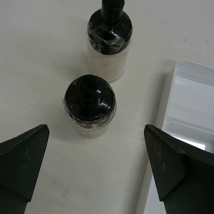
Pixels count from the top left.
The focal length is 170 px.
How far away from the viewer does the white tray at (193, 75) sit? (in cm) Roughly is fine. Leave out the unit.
31
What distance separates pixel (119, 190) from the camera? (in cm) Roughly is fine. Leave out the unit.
26
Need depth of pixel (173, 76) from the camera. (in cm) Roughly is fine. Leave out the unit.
28
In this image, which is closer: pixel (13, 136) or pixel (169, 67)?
pixel (13, 136)
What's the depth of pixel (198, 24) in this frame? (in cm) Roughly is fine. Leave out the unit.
36
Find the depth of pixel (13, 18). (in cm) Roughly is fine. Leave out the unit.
34
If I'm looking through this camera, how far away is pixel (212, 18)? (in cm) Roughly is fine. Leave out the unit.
37
